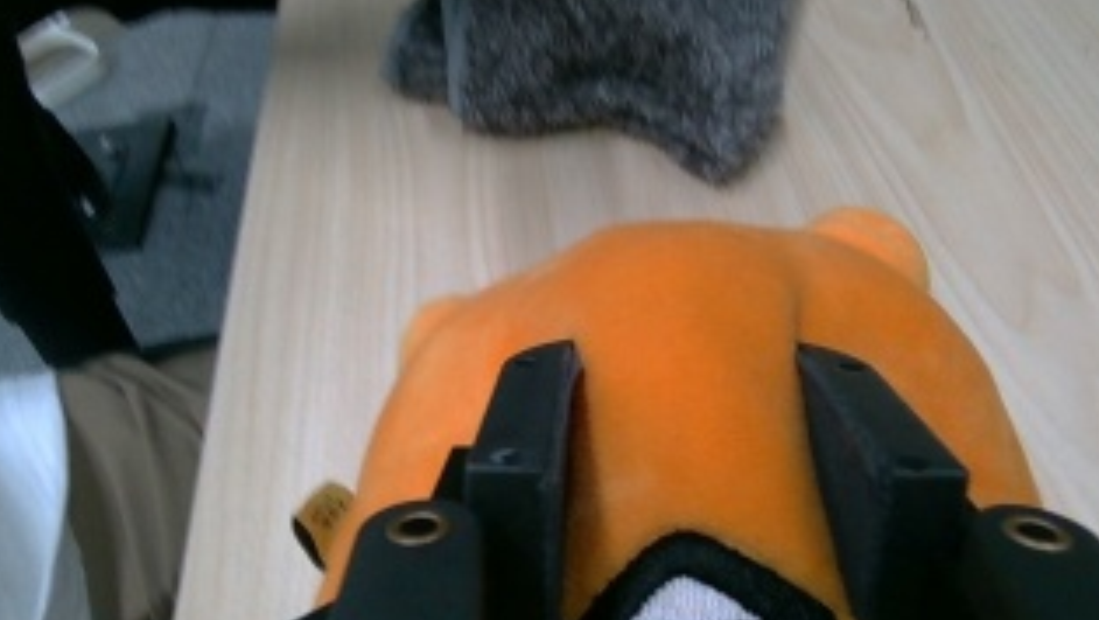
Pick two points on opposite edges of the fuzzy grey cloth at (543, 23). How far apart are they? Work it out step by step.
True span ≈ 14.0 cm
Edge pixels: (413, 4), (783, 58)
Span in pixels = √((783 − 413)² + (58 − 4)²) = 374 px
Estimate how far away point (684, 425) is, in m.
0.087
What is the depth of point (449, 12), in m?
0.251
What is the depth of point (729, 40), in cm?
26.0
